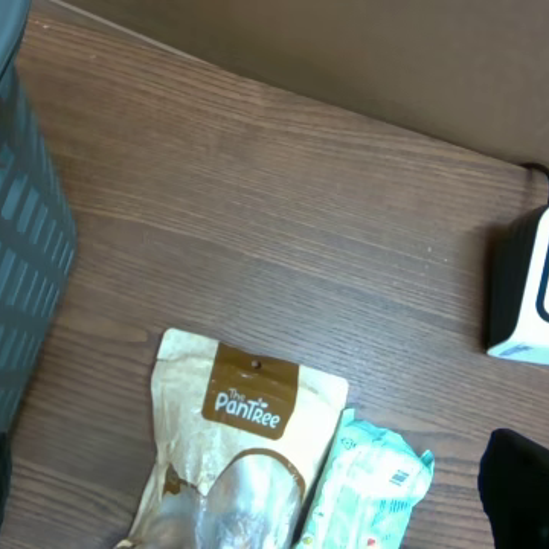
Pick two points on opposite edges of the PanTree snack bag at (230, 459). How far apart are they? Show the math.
True size ≈ 12.2 cm
Edges: (156, 441), (313, 480)
Apparent size = sqrt((313 - 156)^2 + (480 - 441)^2) = 162 px
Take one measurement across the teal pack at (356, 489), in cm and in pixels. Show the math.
True size ≈ 7.5 cm
Edges: (321, 477), (412, 510)
Apparent size = sqrt((412 - 321)^2 + (510 - 477)^2) = 97 px
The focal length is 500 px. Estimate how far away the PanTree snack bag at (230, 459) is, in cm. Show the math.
Depth = focal length * true size / apparent size = 500 * 12.2 / 162 = 37.7 cm
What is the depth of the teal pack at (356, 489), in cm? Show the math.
Depth = focal length * true size / apparent size = 500 * 7.5 / 97 = 38.7 cm
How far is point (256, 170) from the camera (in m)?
0.444
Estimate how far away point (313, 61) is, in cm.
42.7
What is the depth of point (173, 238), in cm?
42.6
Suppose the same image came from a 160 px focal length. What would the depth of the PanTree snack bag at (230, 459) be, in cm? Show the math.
Depth = focal length * true size / apparent size = 160 * 12.2 / 162 = 12.0 cm
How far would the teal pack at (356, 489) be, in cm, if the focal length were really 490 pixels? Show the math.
Depth = focal length * true size / apparent size = 490 * 7.5 / 97 = 37.9 cm
